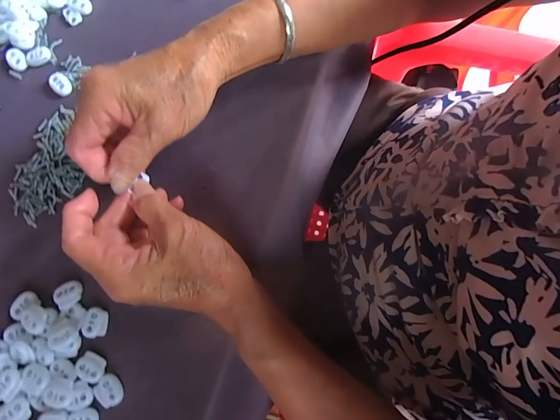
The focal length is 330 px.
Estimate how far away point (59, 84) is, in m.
0.297
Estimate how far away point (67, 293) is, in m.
0.259
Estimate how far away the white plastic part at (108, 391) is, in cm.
24.8
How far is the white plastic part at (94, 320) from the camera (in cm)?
25.8
